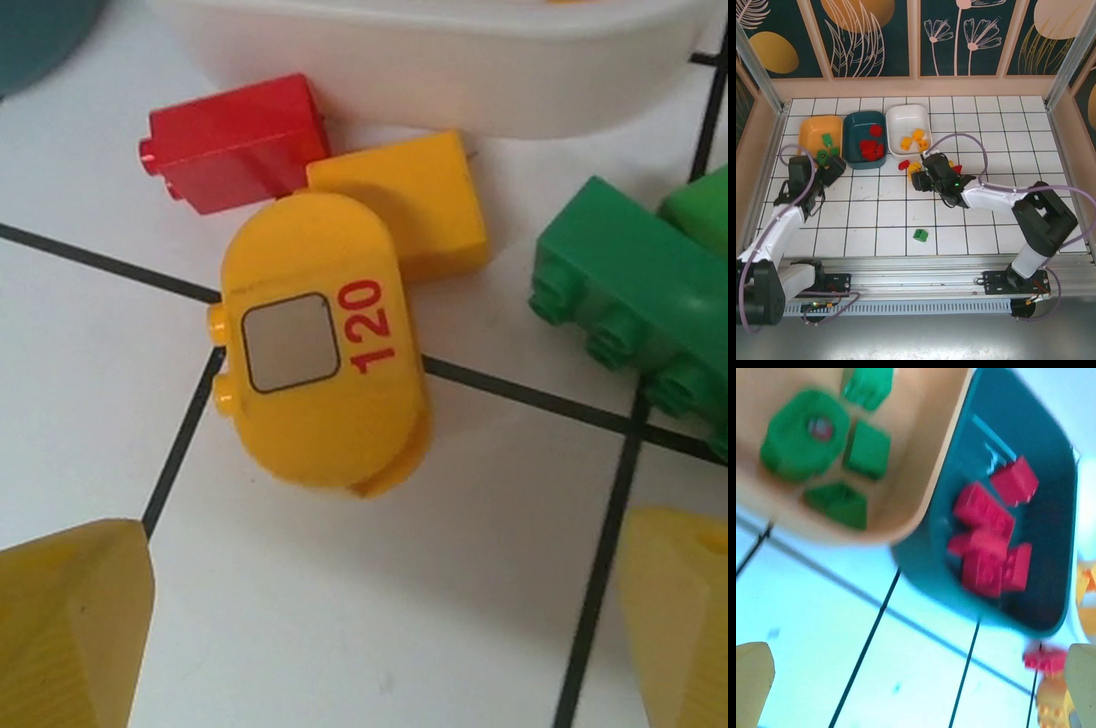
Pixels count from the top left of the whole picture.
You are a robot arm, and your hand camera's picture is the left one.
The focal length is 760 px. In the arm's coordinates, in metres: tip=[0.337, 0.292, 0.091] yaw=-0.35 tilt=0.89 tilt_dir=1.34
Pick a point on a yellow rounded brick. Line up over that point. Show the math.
Yellow rounded brick: at (320, 345)
Spot straight below the gripper: (432, 578)
Offset right in the image ~ -0.018 m
Offset up in the image ~ 0.043 m
Image right, in the arm's axes = (cos(yaw), sin(yaw)) = (cos(-0.35), sin(-0.35)) = (0.939, -0.343)
Image up, in the arm's axes = (-sin(yaw), cos(yaw)) = (0.343, 0.939)
Move = offset right * image right + offset up * image up = -0.018 * (0.939, -0.343) + 0.043 * (0.343, 0.939) = (-0.002, 0.047) m
New position = tip + move = (0.337, 0.292) + (-0.002, 0.047) = (0.335, 0.339) m
Distance to move = sqrt((-0.002)**2 + 0.047**2) = 0.047 m
Lined up already (within 0.02 m)? 0.047 >= 0.02, so no
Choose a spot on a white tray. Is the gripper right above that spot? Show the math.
White tray: at (422, 50)
Spot straight below the gripper: (432, 578)
Offset right in the image ~ 0.007 m
Offset up in the image ~ 0.097 m
Image right, in the arm's axes = (cos(yaw), sin(yaw)) = (cos(-0.35), sin(-0.35)) = (0.939, -0.343)
Image up, in the arm's axes = (-sin(yaw), cos(yaw)) = (0.343, 0.939)
Move = offset right * image right + offset up * image up = 0.007 * (0.939, -0.343) + 0.097 * (0.343, 0.939) = (0.040, 0.089) m
New position = tip + move = (0.337, 0.292) + (0.040, 0.089) = (0.377, 0.381) m
Distance to move = sqrt(0.040**2 + 0.089**2) = 0.098 m
Lined up (within 0.02 m)? 0.098 >= 0.02, so no
